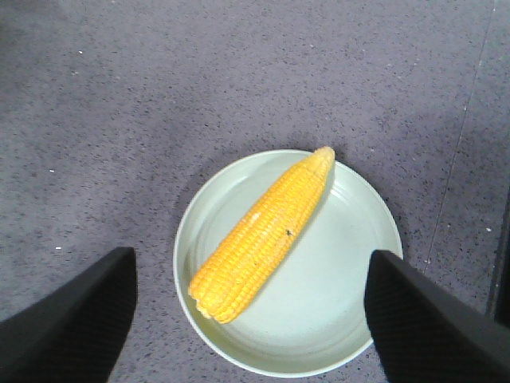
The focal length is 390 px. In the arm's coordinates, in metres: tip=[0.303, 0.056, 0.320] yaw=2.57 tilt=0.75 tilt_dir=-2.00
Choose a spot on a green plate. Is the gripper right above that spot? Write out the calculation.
Green plate: pixel (304, 327)
Spot straight below the gripper: (284, 314)
Gap right in the image ≈ 0.017 m
Gap up in the image ≈ -0.010 m
Image right, in the arm's axes = (cos(yaw), sin(yaw)) = (cos(2.57), sin(2.57)) = (-0.841, 0.541)
Image up, in the arm's axes = (-sin(yaw), cos(yaw)) = (-0.541, -0.841)
Move = gap right × image right + gap up × image up = 0.017 × (-0.841, 0.541) + (-0.010) × (-0.541, -0.841) = (-0.009, 0.018) m
Target = tip + move = (0.303, 0.056) + (-0.009, 0.018) = (0.294, 0.074) m
Length of the move = √((-0.009)² + 0.018²) = 0.02012 m
Lined up (within 0.02 m)? 0.02012 ≥ 0.02, so no
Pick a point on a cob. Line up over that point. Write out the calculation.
Cob: pixel (252, 250)
Spot straight below the gripper: (284, 314)
Gap right in the image ≈ -0.023 m
Gap up in the image ≈ 0.046 m
Image right, in the arm's axes = (cos(yaw), sin(yaw)) = (cos(2.57), sin(2.57)) = (-0.841, 0.541)
Image up, in the arm's axes = (-sin(yaw), cos(yaw)) = (-0.541, -0.841)
Move = gap right × image right + gap up × image up = -0.023 × (-0.841, 0.541) + 0.046 × (-0.541, -0.841) = (-0.006, -0.051) m
Target = tip + move = (0.303, 0.056) + (-0.006, -0.051) = (0.297, 0.005) m
Length of the move = √((-0.006)² + (-0.051)²) = 0.051 m
Lined up already (within 0.02 m)? 0.051 ≥ 0.02, so no
